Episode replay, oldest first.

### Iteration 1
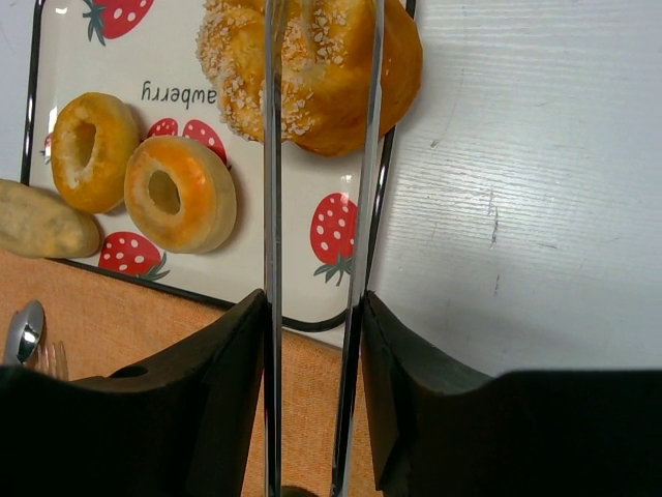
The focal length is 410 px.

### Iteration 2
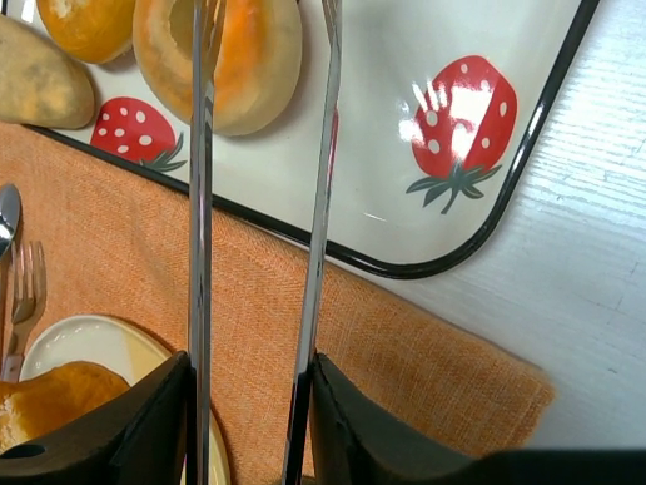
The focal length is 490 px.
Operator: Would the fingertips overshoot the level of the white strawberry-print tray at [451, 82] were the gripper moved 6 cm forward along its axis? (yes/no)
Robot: no
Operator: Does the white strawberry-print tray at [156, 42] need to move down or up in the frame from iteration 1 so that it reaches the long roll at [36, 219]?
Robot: down
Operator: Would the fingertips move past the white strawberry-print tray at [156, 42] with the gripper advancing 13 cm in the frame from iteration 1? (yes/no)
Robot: no
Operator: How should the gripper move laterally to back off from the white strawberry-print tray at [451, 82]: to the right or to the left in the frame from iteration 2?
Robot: left
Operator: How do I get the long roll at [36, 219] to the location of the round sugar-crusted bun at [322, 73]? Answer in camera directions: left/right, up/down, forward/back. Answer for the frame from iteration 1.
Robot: right: 25.2 cm, up: 5.8 cm and back: 15.2 cm
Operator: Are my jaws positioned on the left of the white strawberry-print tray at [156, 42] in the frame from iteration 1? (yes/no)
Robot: no
